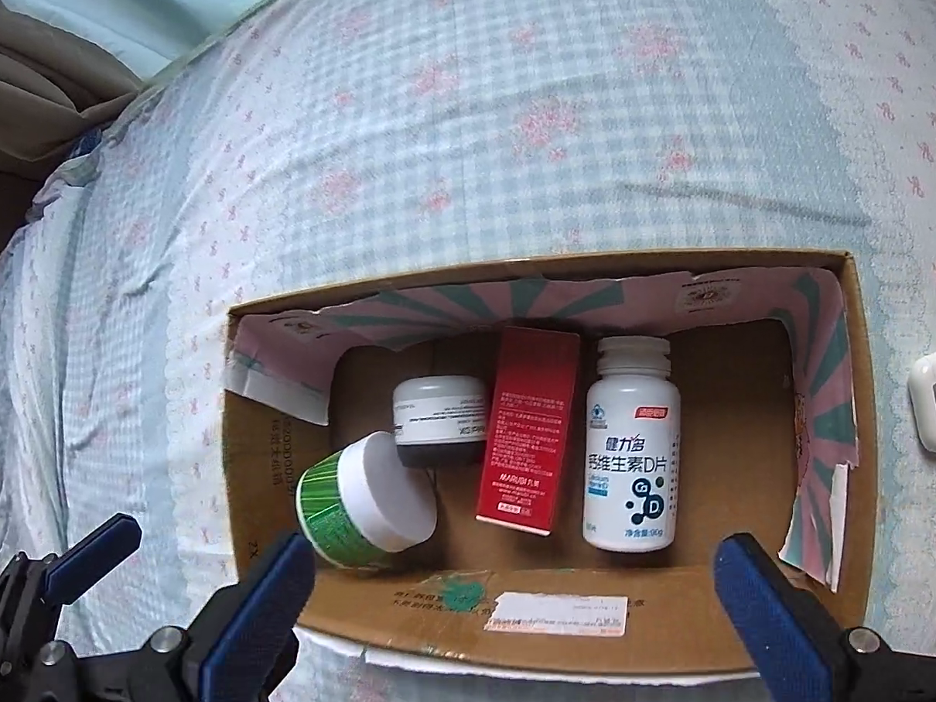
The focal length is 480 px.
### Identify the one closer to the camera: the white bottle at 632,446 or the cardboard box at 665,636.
The cardboard box

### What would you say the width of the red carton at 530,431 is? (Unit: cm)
4.2 cm

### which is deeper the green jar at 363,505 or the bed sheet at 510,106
The bed sheet

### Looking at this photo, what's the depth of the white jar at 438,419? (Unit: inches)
9.5 in

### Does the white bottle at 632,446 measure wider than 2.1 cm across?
Yes

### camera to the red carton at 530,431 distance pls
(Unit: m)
0.239 m

